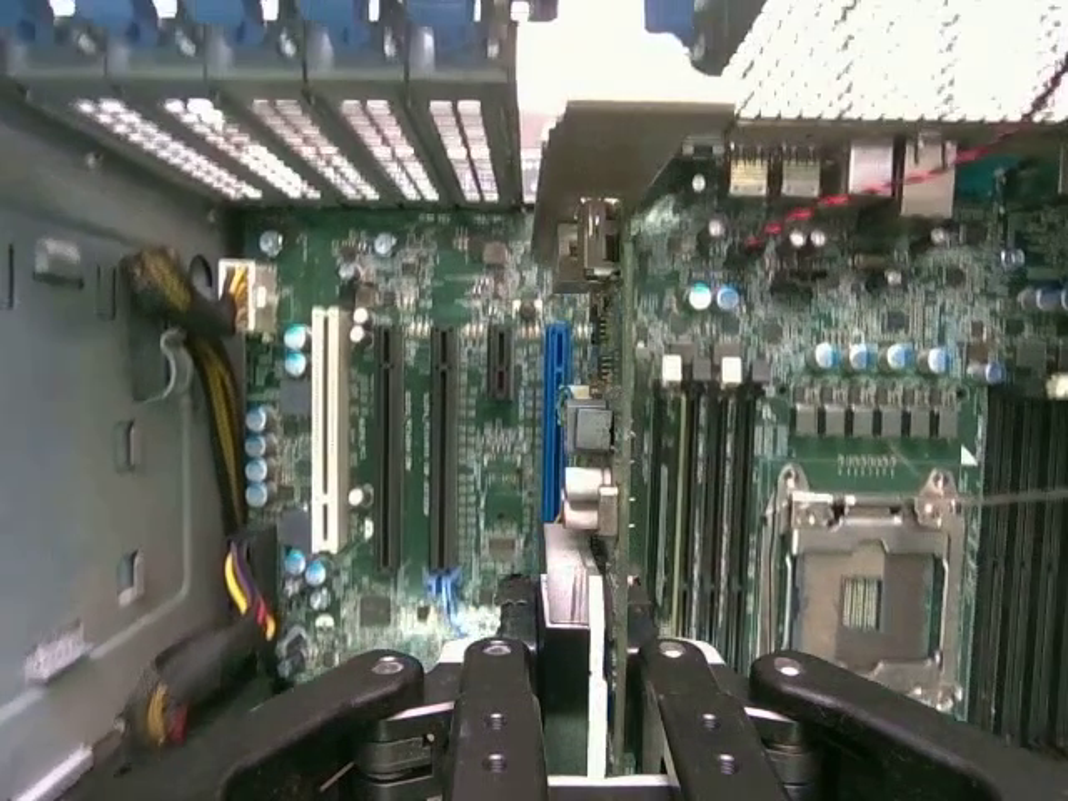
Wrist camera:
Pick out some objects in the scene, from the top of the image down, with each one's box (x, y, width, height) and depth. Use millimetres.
1. red wire: [748, 55, 320, 190], 218 mm
2. green computer motherboard: [245, 160, 823, 554], 241 mm
3. blue capacitor: [716, 285, 25, 27], 232 mm
4. blue expansion slot: [542, 322, 30, 200], 237 mm
5. blue capacitor: [282, 324, 28, 28], 233 mm
6. black memory slot: [374, 325, 32, 246], 240 mm
7. black memory slot: [429, 327, 30, 244], 234 mm
8. blue capacitor: [809, 342, 30, 28], 233 mm
9. blue capacitor: [848, 344, 28, 28], 232 mm
10. blue capacitor: [883, 344, 31, 28], 232 mm
11. blue capacitor: [918, 347, 33, 28], 232 mm
12. blue capacitor: [284, 350, 25, 29], 234 mm
13. blue capacitor: [968, 360, 38, 25], 233 mm
14. black memory slot: [699, 385, 30, 256], 238 mm
15. black memory slot: [723, 387, 33, 284], 241 mm
16. blue capacitor: [245, 406, 30, 28], 235 mm
17. blue capacitor: [245, 457, 27, 25], 236 mm
18. blue capacitor: [245, 482, 29, 27], 236 mm
19. blue capacitor: [284, 549, 23, 28], 239 mm
20. blue capacitor: [305, 559, 22, 28], 239 mm

